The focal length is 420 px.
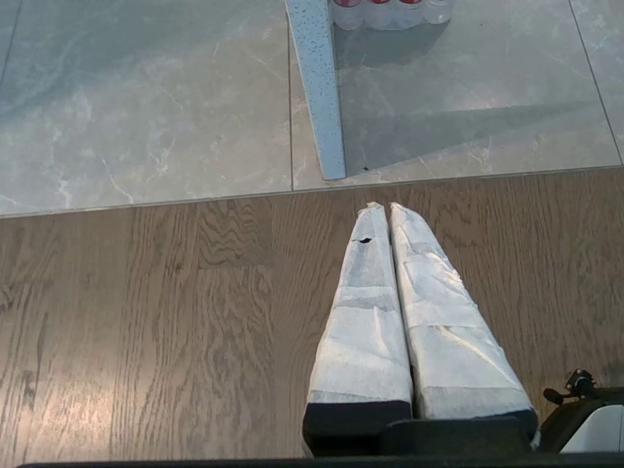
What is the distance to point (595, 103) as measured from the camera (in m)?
0.787

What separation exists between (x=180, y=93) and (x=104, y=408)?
1.988ft

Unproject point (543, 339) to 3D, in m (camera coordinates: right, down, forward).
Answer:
(0.378, 0.173, 0.653)

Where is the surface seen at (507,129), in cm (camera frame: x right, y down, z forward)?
(37.8, -20.2, 79.0)

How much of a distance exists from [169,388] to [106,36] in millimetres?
775

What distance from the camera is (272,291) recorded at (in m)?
0.731

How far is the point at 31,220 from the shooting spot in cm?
83.3

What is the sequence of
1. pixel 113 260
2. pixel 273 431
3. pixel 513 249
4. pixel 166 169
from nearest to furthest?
1. pixel 273 431
2. pixel 513 249
3. pixel 113 260
4. pixel 166 169

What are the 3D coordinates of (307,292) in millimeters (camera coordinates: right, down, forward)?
(-6, 100, 724)

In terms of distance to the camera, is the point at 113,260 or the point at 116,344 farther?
the point at 113,260

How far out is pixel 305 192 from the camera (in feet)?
2.592

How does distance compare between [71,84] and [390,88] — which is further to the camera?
[71,84]

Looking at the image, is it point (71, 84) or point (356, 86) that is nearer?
point (356, 86)

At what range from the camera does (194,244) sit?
77.8 cm

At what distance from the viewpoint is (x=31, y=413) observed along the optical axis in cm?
71.0

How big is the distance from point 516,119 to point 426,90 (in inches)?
7.33

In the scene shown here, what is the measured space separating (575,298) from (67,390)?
0.851m

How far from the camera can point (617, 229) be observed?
0.698 meters

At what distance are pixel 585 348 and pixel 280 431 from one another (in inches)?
19.90

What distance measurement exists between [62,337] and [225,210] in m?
0.344

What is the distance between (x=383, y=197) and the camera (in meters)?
0.758

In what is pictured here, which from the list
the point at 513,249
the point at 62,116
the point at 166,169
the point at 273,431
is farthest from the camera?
the point at 62,116

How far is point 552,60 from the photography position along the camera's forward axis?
0.832m
